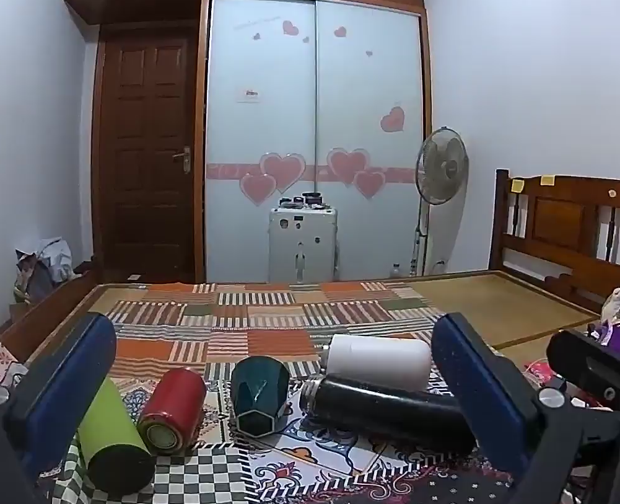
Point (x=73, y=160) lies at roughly 239.7 cm from the camera.
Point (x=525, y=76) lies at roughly 147.9 cm from the camera.
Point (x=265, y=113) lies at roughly 222.9 cm from the camera.
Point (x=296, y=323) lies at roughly 120.5 cm from the camera.
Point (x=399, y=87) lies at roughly 235.2 cm from the camera.
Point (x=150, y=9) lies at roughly 219.8 cm from the camera.
